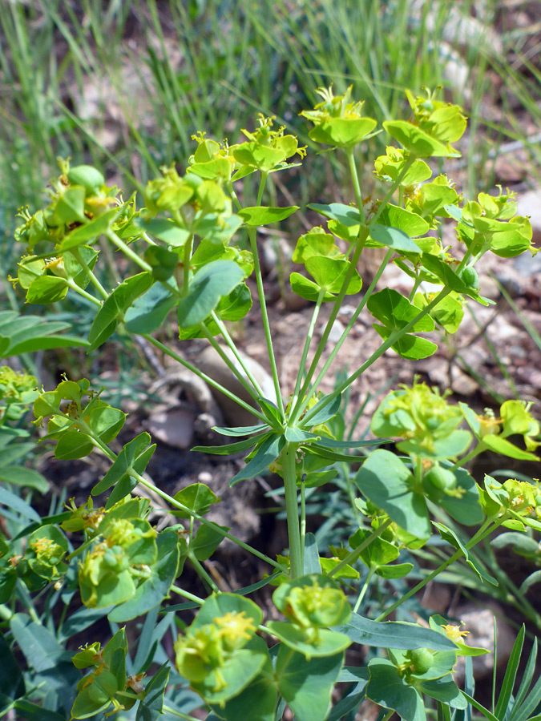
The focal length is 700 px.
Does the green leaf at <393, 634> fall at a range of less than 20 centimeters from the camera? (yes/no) yes
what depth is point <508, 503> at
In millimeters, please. Estimated at 156 millimeters.
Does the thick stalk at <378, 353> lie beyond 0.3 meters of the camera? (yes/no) no
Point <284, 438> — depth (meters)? It's 0.154 meters away.
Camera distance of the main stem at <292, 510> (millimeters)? That's 155 millimeters.
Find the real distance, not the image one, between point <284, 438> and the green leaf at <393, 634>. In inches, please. It comes to 1.8 inches.
